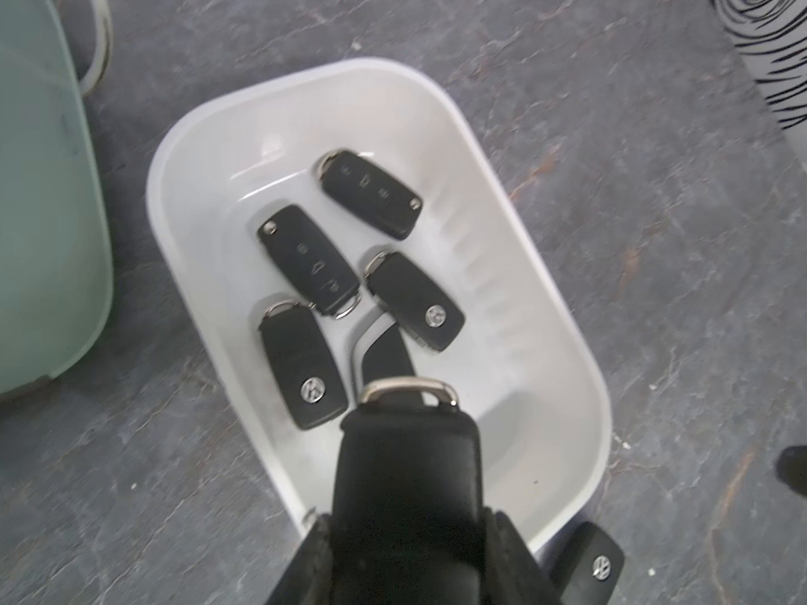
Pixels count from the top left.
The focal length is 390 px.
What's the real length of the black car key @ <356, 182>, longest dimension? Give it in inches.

Roughly 2.8 inches at its longest.

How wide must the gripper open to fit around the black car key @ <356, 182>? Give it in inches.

About 1.3 inches.

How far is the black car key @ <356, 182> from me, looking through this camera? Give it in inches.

Close to 9.7 inches.

